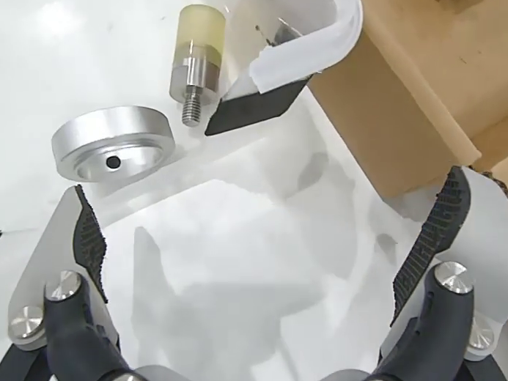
the cream-capped threaded stud located at (196, 51) long side = 63 millimetres
the cream-capped threaded stud located at (196, 51) width, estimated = 24 millimetres
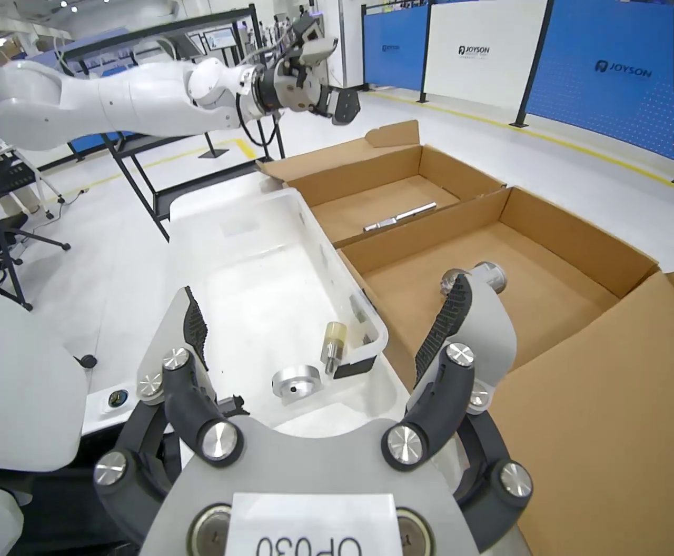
the silver disc located at (296, 382) long side = 51 millimetres
the silver disc located at (296, 382) width, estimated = 34 millimetres
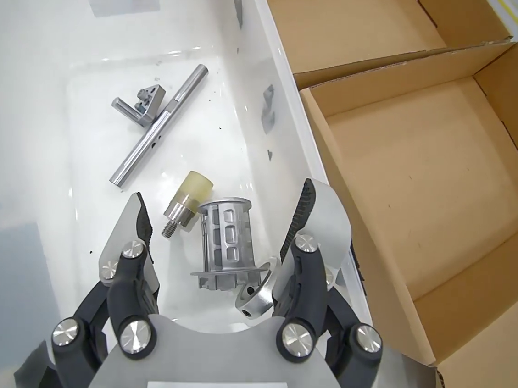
the cream cap located at (186, 202) long side = 63 millimetres
the cream cap located at (186, 202) width, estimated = 23 millimetres
